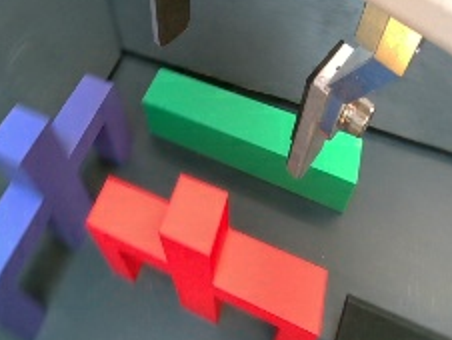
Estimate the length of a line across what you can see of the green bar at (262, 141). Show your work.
Real size ≈ 19.8 cm
Edge pixels: (144, 96), (357, 178)
Size in the image = sqrt((357 - 144)^2 + (178 - 96)^2) = 228 px
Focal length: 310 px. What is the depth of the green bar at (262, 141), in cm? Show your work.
Depth = focal length * real size / size in the image = 310 * 19.8 / 228 = 26.9 cm
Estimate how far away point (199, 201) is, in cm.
17.7
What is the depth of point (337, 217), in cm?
27.7
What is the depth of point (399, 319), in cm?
20.2
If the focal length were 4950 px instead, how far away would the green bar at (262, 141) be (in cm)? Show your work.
Depth = focal length * real size / size in the image = 4950 * 19.8 / 228 = 429.9 cm
